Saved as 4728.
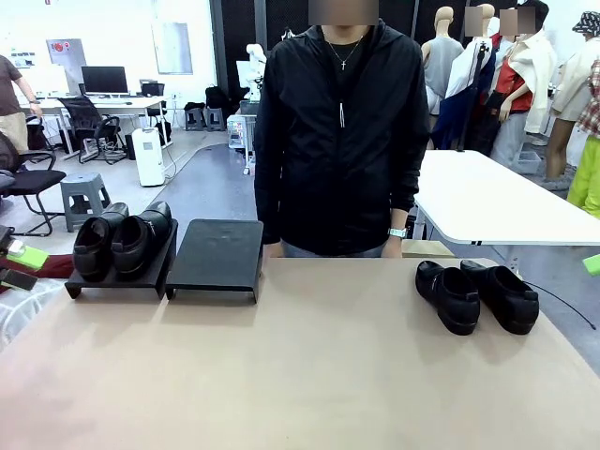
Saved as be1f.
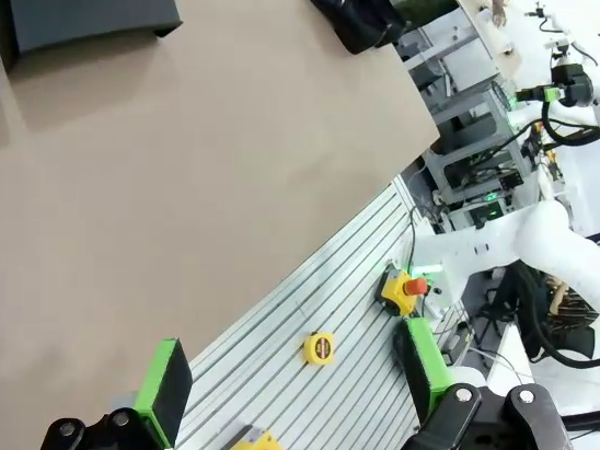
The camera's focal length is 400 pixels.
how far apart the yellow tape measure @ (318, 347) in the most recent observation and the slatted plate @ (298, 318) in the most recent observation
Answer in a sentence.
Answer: The distance from the yellow tape measure @ (318, 347) in the most recent observation to the slatted plate @ (298, 318) in the most recent observation is 6.7 centimetres.
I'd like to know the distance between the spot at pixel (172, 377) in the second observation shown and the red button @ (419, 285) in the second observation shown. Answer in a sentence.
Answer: The Euclidean distance from the spot at pixel (172, 377) in the second observation shown to the red button @ (419, 285) in the second observation shown measures 76.6 centimetres.
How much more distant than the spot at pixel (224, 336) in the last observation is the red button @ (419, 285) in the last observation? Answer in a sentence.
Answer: The offset in depth of the red button @ (419, 285) in the last observation relative to the spot at pixel (224, 336) in the last observation is 21.8 centimetres.
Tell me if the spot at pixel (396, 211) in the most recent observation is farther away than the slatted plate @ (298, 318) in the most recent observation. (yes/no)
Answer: Yes.
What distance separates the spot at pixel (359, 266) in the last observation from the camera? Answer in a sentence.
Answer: The z-distance from the camera to the spot at pixel (359, 266) in the last observation is 85.8 centimetres.
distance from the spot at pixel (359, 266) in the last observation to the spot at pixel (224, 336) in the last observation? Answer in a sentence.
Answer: The distance from the spot at pixel (359, 266) in the last observation to the spot at pixel (224, 336) in the last observation is 36.4 centimetres.
